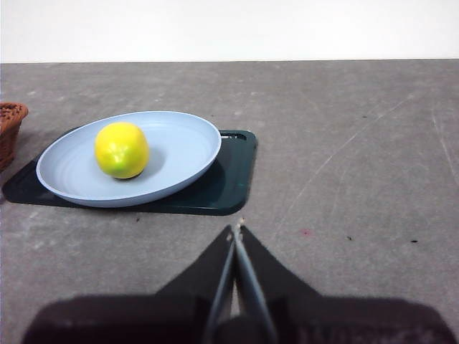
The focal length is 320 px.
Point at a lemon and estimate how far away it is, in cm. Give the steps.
Position in the image: (122, 152)
Opposite edges: (121, 122), (121, 178)
Size in the image = 178 − 122 = 56 px
Physical size ≈ 6.1 cm
Distance = focal length × physical size ÷ size in the image = 320 × 6.1 ÷ 56 = 34.9 cm
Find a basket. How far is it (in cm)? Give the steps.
Position in the image: (13, 112)
Opposite edges: (13, 102), (13, 158)
Size in the image = 158 − 102 = 56 px
Physical size ≈ 7.0 cm
Distance = focal length × physical size ÷ size in the image = 320 × 7.0 ÷ 56 = 40.0 cm
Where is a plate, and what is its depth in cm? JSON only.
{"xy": [183, 141], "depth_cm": 41.0}
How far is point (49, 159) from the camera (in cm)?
36.1
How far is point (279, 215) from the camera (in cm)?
31.3
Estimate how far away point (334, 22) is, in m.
0.679
